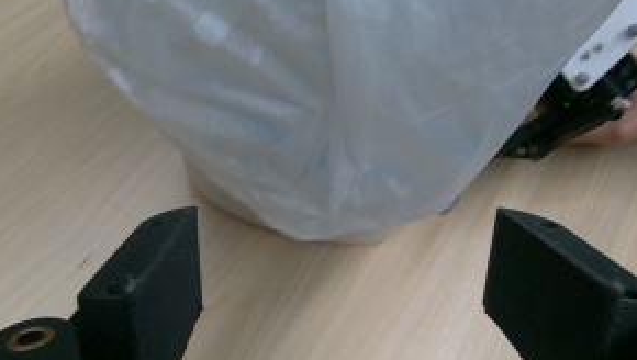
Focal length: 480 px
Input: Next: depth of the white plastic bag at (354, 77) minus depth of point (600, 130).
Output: -0.193 meters
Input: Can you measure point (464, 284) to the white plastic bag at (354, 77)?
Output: 0.235 meters
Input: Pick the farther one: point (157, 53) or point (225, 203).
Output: Point (225, 203)
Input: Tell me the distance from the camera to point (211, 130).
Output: 0.184 meters
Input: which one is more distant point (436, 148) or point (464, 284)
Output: Point (464, 284)
